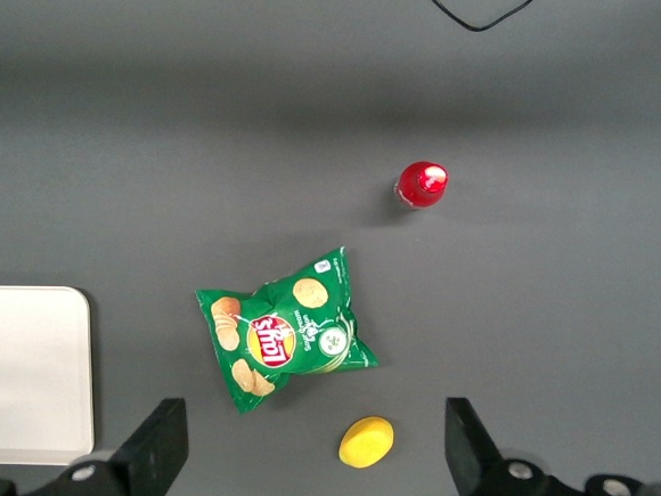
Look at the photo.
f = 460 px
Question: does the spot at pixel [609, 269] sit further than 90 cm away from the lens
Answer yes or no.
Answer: No.

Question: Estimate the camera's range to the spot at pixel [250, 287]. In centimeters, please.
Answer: 60.6

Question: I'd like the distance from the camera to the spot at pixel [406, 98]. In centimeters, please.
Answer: 58.4

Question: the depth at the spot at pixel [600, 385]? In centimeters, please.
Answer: 61.2

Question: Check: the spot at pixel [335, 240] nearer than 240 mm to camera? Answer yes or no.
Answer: No.

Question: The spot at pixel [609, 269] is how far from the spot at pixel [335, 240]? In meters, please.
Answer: 0.367

